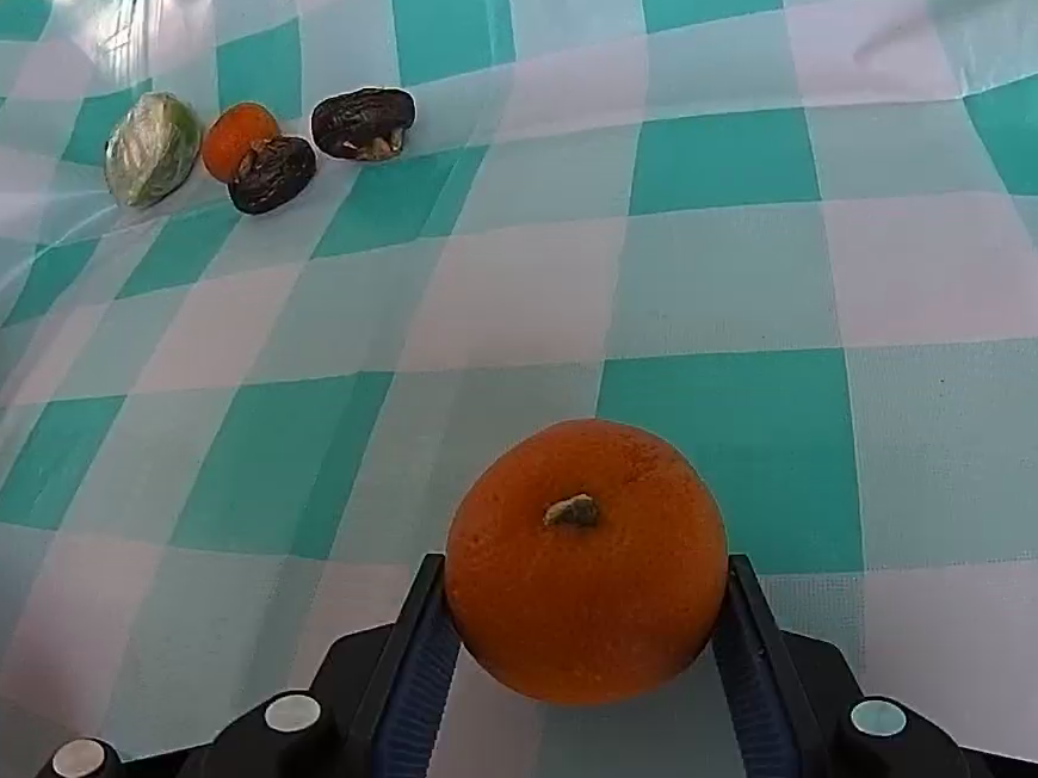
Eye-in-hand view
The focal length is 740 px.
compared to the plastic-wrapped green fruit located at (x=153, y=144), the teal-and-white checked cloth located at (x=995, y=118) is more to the right in this shot.
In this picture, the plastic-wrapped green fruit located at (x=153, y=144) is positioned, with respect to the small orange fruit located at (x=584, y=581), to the left.
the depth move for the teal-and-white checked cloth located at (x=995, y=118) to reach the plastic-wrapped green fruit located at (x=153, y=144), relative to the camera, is farther
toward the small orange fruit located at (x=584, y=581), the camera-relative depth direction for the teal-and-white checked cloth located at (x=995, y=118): closer
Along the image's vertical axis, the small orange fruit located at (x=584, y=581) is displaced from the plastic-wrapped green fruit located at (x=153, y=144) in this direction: down.
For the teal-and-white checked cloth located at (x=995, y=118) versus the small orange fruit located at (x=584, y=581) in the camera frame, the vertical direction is up.
